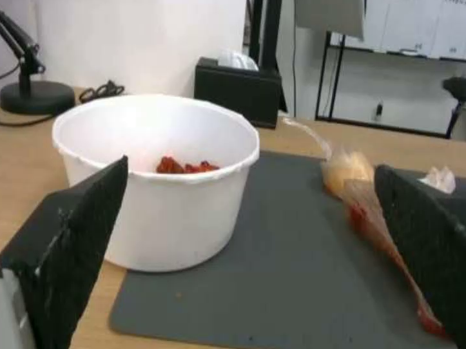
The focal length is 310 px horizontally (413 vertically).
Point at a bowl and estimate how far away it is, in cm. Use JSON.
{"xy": [176, 217], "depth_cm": 29.9}
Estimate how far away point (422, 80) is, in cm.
312.6
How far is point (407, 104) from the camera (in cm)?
320.4
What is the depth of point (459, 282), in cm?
8.3
